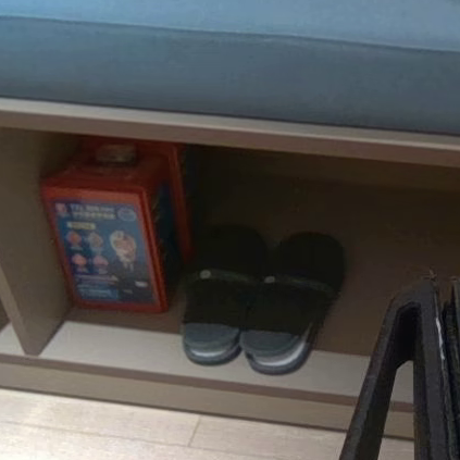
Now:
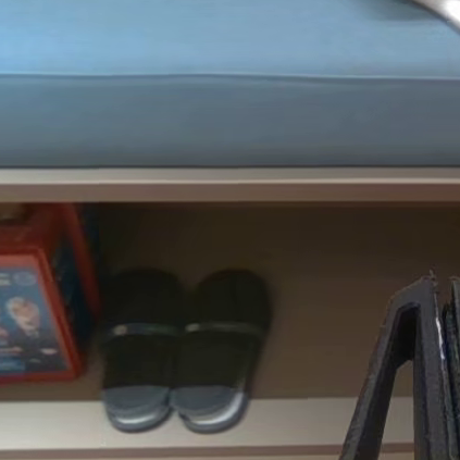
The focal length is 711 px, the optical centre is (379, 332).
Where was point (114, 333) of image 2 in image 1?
[200, 276]
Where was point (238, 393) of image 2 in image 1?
[301, 341]
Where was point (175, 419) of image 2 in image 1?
[242, 357]
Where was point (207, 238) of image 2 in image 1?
[296, 204]
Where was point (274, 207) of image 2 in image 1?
[363, 182]
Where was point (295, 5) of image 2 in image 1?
out of view
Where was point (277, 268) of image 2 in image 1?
[357, 237]
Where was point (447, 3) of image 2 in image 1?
out of view
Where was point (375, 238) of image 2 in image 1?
[453, 220]
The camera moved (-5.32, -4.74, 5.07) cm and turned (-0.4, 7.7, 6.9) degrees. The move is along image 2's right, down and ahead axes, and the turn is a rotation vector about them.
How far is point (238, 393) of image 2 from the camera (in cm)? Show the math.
In image 1: (301, 341)
Lens distortion: small
With the camera's turn undone = (301, 341) rotated by (0.4, -7.7, -6.9) degrees = (204, 352)
Disparity in y = 352 − 393 = -41 px
Pixels from centre = 352 − 332 = 20 px
Depth = (focal length × move down − pixels from centre × move ahead) ÷ disparity = (711 × (-4.74) − 20 × 5.07) ÷ (-41) = (-3370.14 − 101.4) ÷ (-41) = -3471.54 ÷ (-41) = 84.7 cm
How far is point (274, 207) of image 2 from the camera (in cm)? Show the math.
In image 1: (363, 182)
Lens distortion: small
With the camera's turn undone = (363, 182) rotated by (0.4, -7.7, -6.9) degrees = (248, 184)
Disparity in x = 248 − 274 = -26 px
Pixels from centre = 248 − 379 = -131 px
Depth = (focal length × move right − pixels from centre × move ahead) ÷ disparity = (711 × (-5.32) − (-131) × 5.07) ÷ (-26) = (-3782.52 − (-664.17)) ÷ (-26) = -3118.35 ÷ (-26) = 119.9 cm
